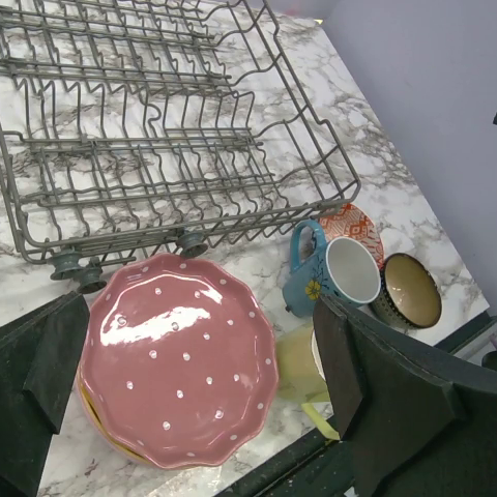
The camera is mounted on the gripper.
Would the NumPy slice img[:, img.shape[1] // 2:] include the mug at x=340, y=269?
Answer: yes
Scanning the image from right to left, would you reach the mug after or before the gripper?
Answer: before
